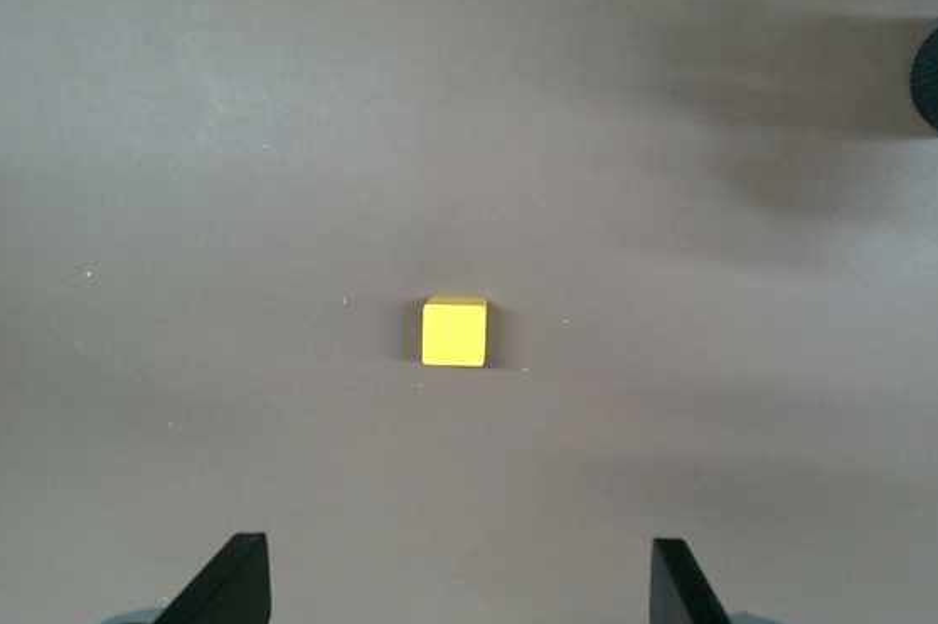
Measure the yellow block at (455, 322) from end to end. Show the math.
Physical size ≈ 5.4 cm
Opposite edges: (455, 298), (455, 365)
Apparent size = 365 - 298 = 67 px
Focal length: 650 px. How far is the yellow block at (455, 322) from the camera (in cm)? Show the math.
Distance from the camera = focal length * physical size / apparent size = 650 * 5.4 / 67 = 52.4 cm
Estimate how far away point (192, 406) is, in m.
0.578
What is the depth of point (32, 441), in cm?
58.3
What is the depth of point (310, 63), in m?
0.534
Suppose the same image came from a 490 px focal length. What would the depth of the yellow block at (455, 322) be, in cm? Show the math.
Distance from the camera = focal length * physical size / apparent size = 490 * 5.4 / 67 = 39.5 cm
